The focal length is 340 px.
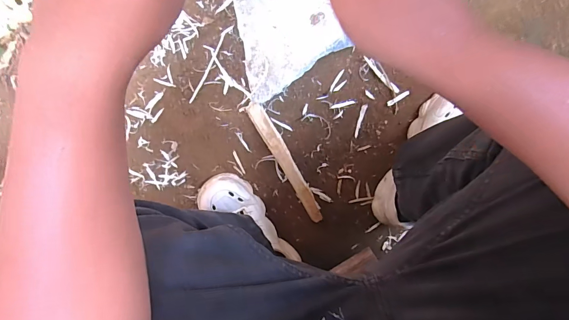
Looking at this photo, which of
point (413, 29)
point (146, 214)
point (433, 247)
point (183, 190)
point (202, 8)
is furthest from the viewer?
point (183, 190)

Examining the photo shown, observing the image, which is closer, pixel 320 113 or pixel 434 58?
pixel 434 58

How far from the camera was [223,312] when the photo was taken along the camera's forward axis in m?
0.292

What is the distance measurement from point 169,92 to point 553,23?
2.612ft

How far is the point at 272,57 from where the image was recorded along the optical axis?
19.72 inches

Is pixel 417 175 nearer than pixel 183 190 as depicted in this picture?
Yes

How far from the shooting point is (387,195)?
66.0 cm

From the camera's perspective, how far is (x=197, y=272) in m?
0.291

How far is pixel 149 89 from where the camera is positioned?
1.935 feet

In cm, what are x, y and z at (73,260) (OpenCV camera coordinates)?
(-12.1, 5.8, 19.4)

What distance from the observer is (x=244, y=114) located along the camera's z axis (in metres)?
0.597

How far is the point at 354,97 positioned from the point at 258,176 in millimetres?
236

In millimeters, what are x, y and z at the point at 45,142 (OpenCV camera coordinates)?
(-131, -10, 186)

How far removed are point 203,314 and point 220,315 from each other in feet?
0.052

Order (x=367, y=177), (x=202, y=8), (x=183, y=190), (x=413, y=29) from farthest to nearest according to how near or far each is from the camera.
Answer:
(x=367, y=177) > (x=183, y=190) > (x=202, y=8) > (x=413, y=29)

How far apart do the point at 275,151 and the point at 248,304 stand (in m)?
0.338

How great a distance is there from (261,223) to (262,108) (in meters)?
0.205

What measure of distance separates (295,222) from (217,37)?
0.380 m

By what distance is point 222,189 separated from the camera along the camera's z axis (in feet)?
1.944

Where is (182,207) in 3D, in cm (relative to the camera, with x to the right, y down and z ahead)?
(-19.3, 9.0, 64.4)

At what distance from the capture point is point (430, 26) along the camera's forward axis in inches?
7.13

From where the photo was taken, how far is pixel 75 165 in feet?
0.621

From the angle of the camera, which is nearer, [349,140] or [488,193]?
[488,193]
